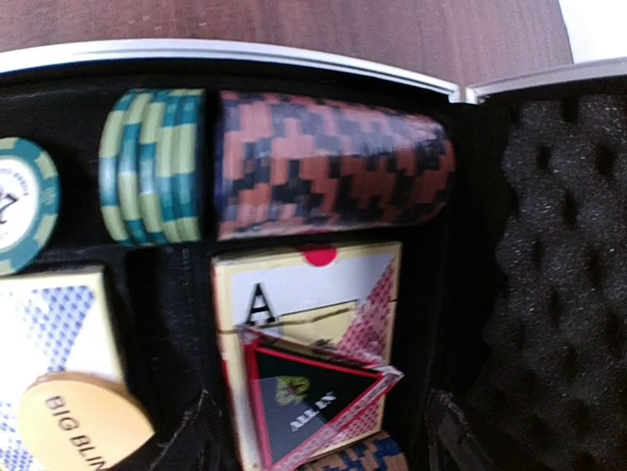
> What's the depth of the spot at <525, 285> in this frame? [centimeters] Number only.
10.4
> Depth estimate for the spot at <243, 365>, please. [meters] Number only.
0.095
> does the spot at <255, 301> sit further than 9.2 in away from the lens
no
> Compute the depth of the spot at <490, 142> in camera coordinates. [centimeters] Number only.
10.5
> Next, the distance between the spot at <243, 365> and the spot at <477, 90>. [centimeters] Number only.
12.2
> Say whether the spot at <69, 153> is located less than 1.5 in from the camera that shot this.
no
